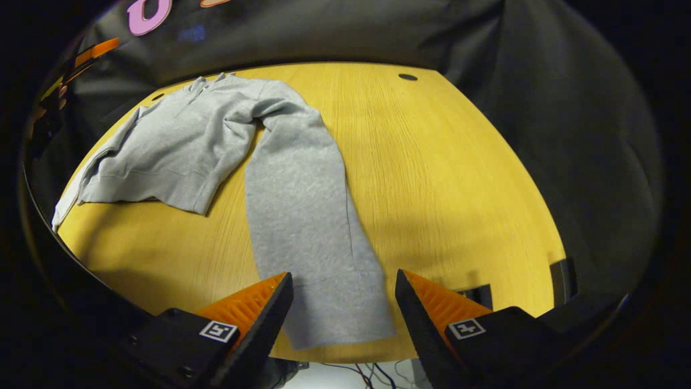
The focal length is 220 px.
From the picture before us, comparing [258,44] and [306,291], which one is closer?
[306,291]

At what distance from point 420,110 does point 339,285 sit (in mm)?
384

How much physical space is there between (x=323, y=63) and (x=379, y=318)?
28.87 inches

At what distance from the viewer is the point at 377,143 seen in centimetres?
30.7

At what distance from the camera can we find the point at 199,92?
1.424ft

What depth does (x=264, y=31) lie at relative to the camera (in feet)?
1.477

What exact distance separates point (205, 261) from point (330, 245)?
0.454 ft

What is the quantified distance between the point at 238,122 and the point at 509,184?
451mm

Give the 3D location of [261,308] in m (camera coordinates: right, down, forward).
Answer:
(-0.044, 0.069, 0.094)

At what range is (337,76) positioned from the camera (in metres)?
0.487

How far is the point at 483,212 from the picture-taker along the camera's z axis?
0.234 metres

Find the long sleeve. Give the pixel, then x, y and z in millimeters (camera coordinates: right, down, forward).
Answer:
(309, 221), at (-36, 32, 216)

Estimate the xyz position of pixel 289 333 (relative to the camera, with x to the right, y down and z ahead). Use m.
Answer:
(-0.046, 0.134, 0.142)

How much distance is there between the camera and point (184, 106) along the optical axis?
0.381m

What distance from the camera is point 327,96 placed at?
15.89 inches

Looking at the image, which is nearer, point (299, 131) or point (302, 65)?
point (299, 131)

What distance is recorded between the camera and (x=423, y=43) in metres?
0.514
